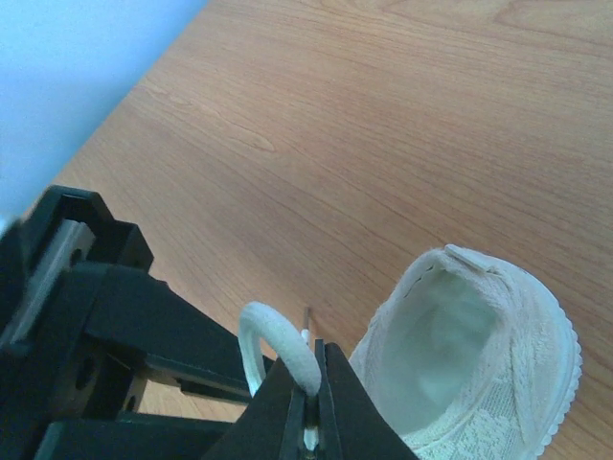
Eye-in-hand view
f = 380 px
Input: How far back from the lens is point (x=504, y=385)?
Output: 4.7 inches
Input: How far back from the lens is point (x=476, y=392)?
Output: 4.6 inches
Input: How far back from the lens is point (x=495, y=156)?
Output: 8.9 inches
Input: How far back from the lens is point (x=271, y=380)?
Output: 2.7 inches
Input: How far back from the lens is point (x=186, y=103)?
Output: 17.0 inches
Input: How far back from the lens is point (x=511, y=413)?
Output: 4.7 inches
